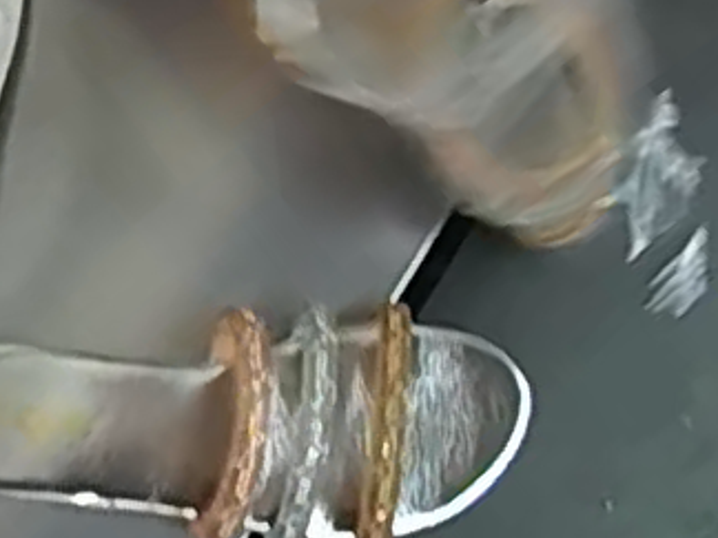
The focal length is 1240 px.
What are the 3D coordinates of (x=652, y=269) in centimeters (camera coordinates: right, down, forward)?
(14.2, -0.1, 59.6)

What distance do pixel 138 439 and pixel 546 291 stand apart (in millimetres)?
204

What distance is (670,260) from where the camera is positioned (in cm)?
59.5

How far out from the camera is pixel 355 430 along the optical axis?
53.5 cm

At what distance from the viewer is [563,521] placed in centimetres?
57.9

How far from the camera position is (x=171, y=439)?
20.75 inches

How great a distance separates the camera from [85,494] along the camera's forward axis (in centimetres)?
52.1

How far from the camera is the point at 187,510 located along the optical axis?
0.521 metres

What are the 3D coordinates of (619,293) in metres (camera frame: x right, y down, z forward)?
(0.126, 0.011, 0.598)

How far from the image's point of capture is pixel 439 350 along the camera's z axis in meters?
0.536

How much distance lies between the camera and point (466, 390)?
0.532 meters

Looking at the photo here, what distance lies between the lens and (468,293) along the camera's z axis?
0.607 metres

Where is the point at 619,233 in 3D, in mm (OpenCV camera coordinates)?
(125, -18, 593)
